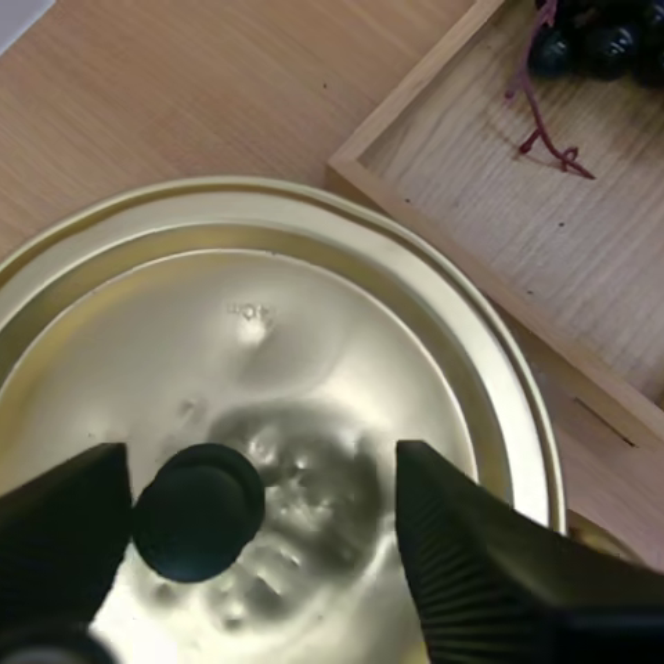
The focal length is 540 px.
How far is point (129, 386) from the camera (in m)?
0.140
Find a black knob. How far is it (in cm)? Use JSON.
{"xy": [198, 509], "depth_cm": 10.8}
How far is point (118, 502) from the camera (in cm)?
11.5
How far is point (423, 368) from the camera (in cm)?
14.1
